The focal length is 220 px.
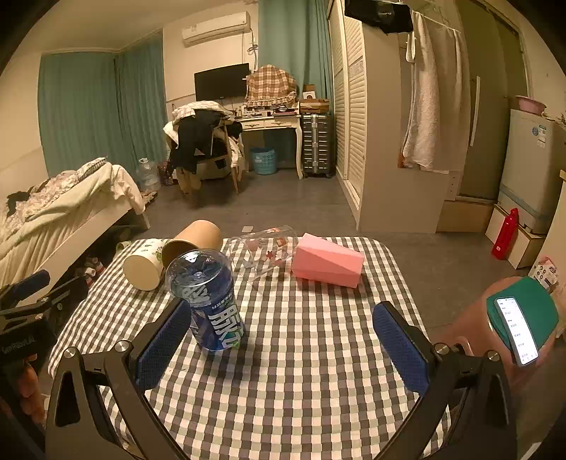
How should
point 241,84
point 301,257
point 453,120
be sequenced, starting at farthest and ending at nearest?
point 241,84 > point 453,120 > point 301,257

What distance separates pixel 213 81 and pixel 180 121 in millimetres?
1298

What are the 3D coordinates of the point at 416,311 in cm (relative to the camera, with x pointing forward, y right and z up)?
(25.6, 19.0, -10.6)

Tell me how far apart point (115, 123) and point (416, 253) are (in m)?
4.24

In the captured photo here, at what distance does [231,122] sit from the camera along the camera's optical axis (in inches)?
68.67

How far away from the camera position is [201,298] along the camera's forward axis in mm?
187

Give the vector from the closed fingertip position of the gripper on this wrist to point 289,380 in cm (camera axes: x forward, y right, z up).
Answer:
(6.9, 0.6, -11.7)

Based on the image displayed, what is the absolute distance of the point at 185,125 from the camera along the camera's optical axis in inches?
54.78

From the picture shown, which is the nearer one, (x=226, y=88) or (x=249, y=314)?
(x=249, y=314)

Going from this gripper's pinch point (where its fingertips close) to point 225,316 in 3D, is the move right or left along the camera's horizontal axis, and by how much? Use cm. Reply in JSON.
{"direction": "left", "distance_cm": 6.1}

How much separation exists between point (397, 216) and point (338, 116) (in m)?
1.37

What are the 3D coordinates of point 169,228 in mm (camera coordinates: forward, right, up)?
(1596, -918, 78)

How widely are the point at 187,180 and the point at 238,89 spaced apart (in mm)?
1351

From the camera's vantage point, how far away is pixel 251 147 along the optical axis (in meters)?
2.62

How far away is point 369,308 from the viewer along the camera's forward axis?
0.27m

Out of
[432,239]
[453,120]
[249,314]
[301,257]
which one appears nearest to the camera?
[249,314]

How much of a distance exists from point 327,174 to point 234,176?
102.5 centimetres

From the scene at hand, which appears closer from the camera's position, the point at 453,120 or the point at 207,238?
the point at 207,238

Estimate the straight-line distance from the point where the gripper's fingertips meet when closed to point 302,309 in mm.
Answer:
169

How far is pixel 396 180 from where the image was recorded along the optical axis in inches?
45.05

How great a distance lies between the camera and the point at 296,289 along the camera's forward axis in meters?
0.32

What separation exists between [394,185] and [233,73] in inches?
90.99

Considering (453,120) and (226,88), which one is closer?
(453,120)

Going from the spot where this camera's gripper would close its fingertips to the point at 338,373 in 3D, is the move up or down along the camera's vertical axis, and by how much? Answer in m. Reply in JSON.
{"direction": "down", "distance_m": 0.112}

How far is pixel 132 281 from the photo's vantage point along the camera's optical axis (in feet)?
1.00

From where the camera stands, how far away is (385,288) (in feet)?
0.98

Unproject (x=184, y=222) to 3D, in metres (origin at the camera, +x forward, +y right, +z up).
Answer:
(1.666, -0.805, 0.128)
